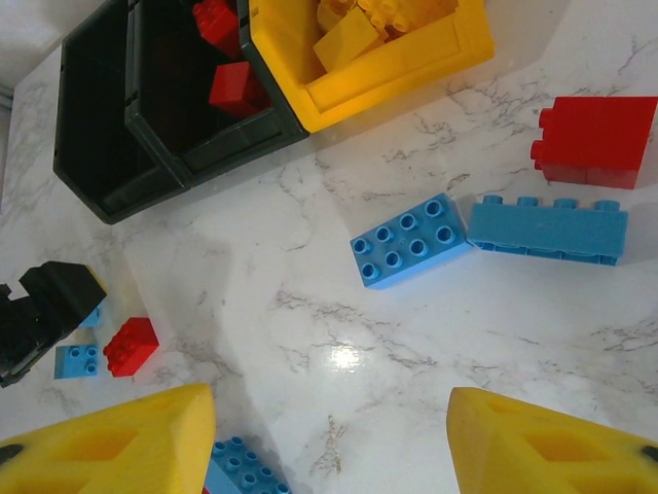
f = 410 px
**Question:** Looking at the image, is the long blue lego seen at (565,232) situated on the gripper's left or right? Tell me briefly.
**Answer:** Right, judging by the image.

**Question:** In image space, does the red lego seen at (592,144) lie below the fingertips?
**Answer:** No.

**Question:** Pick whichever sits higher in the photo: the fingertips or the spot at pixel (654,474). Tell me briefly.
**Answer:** The fingertips are higher in the photo.

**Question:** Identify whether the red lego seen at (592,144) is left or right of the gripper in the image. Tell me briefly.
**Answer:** Easy: right.

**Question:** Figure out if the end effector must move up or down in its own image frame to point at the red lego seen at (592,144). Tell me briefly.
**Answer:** The answer is up.

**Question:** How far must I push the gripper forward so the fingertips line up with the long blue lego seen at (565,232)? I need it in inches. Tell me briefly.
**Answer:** 3.7 inches forward.

